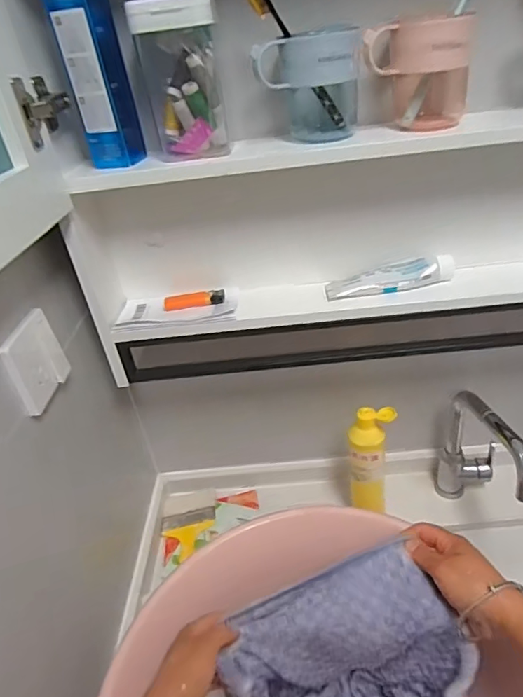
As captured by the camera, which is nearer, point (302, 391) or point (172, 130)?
point (172, 130)

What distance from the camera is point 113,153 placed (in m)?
0.562

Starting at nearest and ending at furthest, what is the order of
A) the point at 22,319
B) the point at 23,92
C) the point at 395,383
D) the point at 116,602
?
the point at 23,92 < the point at 22,319 < the point at 116,602 < the point at 395,383

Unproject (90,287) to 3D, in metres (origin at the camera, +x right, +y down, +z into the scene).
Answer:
(-0.208, -0.075, 0.619)

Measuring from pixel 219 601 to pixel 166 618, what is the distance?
0.204 ft

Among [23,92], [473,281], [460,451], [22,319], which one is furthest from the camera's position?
[460,451]

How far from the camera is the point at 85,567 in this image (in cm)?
64.4

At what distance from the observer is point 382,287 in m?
0.643

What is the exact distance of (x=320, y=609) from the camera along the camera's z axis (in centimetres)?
50.0

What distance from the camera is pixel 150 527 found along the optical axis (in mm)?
850

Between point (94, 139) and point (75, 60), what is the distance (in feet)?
0.252

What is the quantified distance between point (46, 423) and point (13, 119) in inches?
12.25

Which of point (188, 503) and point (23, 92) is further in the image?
point (188, 503)

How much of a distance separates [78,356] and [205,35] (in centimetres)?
39.0

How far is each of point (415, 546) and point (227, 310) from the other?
1.147 feet

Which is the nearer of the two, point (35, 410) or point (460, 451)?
point (35, 410)

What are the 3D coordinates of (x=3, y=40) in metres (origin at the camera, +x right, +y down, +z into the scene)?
(-0.227, -0.273, 0.449)

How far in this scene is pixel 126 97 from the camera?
547mm

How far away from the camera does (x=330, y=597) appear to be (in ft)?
1.664

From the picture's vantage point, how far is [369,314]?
0.643 meters

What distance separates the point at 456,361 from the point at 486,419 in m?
0.213

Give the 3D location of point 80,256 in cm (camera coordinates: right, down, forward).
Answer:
(-21.2, -10.9, 59.6)

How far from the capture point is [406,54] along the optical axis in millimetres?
499
